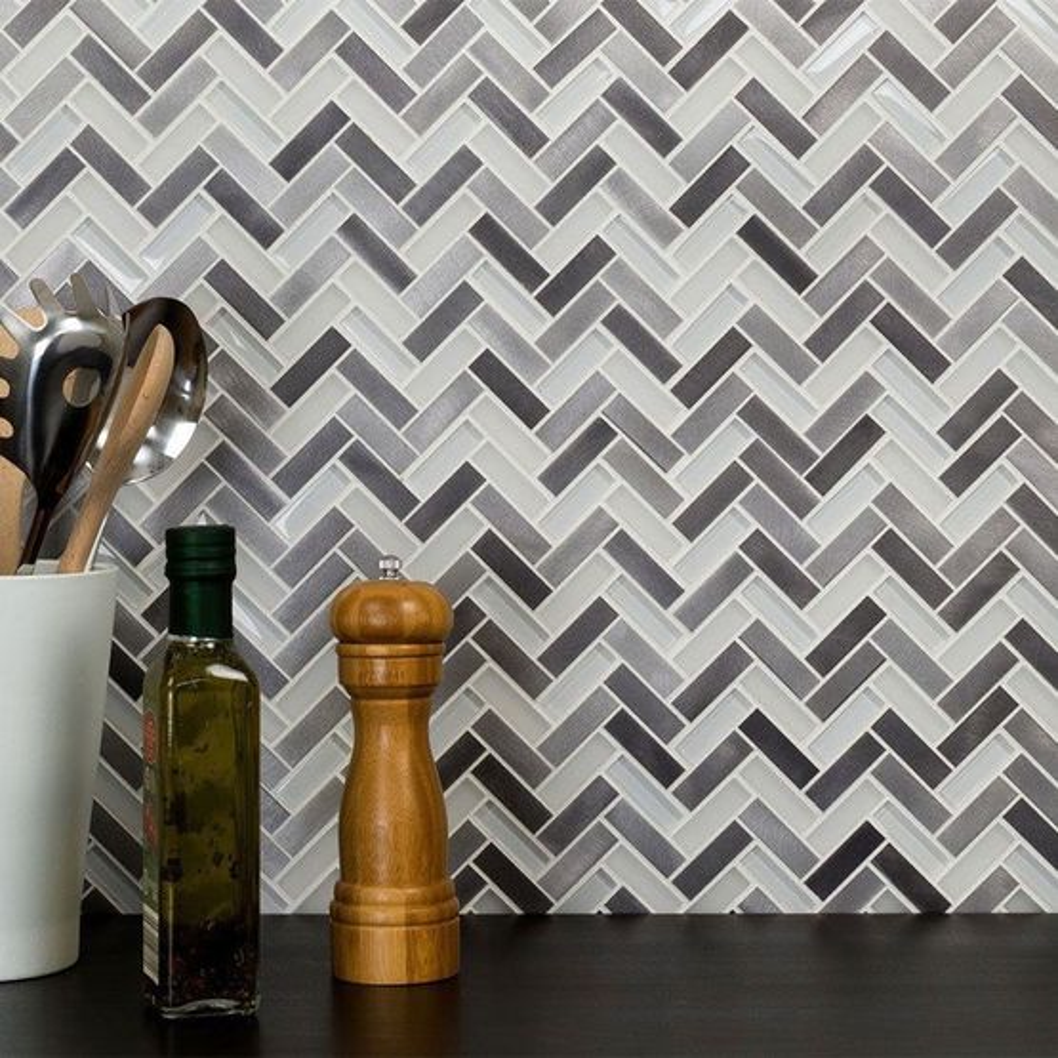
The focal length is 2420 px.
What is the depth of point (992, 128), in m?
1.425
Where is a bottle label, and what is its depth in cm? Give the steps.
Location: (149, 845)
Edges: (147, 708), (155, 982)
Size in pixels = sqrt((155 - 147)^2 + (982 - 708)^2) = 274 px
Physical size: about 13.9 cm
Depth = focal length * physical size / size in pixels = 2420 * 13.9 / 274 = 122.8 cm
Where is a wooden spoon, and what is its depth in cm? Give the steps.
Location: (121, 445)
Edges: (69, 572), (166, 330)
Size in pixels = sqrt((166 - 69)^2 + (572 - 330)^2) = 261 px
Physical size: about 14.3 cm
Depth = focal length * physical size / size in pixels = 2420 * 14.3 / 261 = 132.6 cm
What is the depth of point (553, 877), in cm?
142.3
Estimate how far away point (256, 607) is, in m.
1.426
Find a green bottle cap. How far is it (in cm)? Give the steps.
Location: (201, 580)
Edges: (199, 527), (201, 635)
Size in pixels = sqrt((201 - 199)^2 + (635 - 527)^2) = 108 px
Physical size: about 5.5 cm
Depth = focal length * physical size / size in pixels = 2420 * 5.5 / 108 = 123.2 cm
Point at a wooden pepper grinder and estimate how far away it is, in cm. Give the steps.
Location: (391, 790)
Edges: (387, 557), (395, 980)
Size in pixels = sqrt((395 - 387)^2 + (980 - 557)^2) = 423 px
Physical size: about 22.3 cm
Depth = focal length * physical size / size in pixels = 2420 * 22.3 / 423 = 127.6 cm
